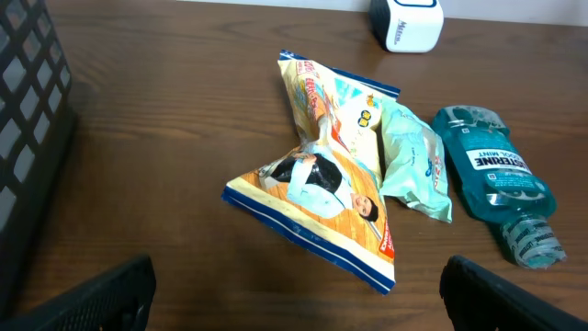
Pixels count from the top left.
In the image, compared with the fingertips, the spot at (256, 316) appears lower.
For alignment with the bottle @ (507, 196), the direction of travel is right.
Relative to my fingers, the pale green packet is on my right.
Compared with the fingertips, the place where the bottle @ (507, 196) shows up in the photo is higher.
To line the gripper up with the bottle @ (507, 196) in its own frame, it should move 17.6 cm to the right and 5.9 cm down.
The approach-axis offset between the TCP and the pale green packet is 14.3 cm.
